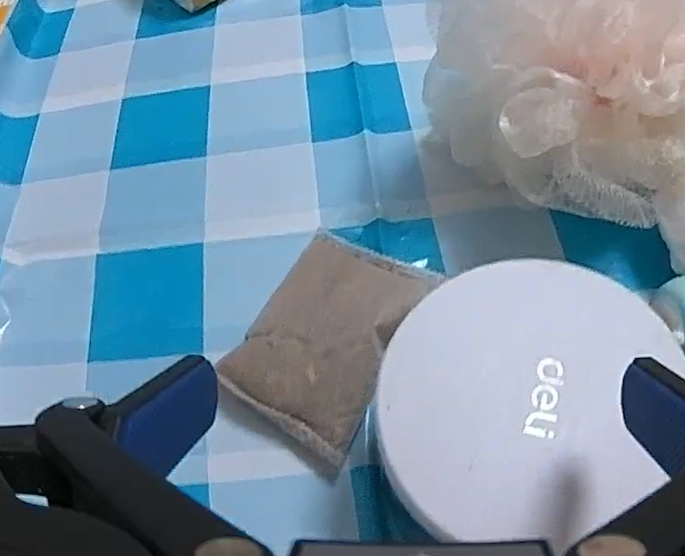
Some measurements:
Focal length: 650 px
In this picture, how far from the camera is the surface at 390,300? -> Approximately 26.3cm.
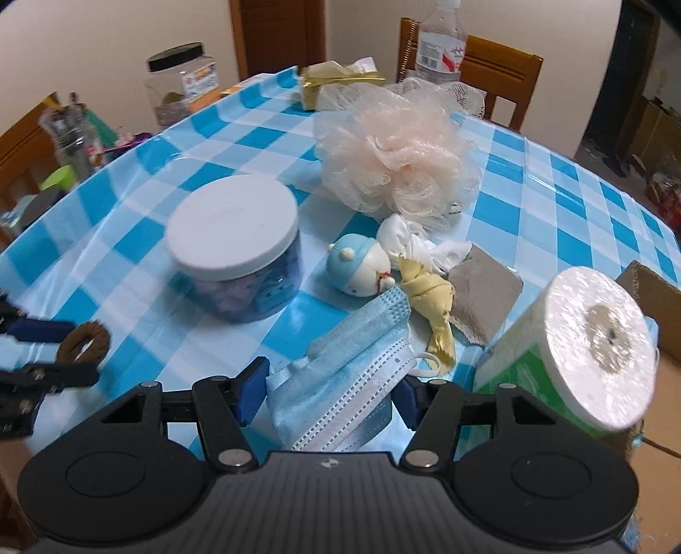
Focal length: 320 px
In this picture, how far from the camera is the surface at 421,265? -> Approximately 23.1cm.
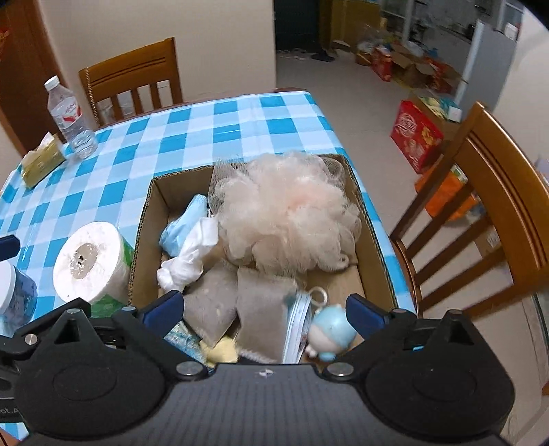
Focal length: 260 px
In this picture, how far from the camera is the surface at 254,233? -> Approximately 23.7cm.
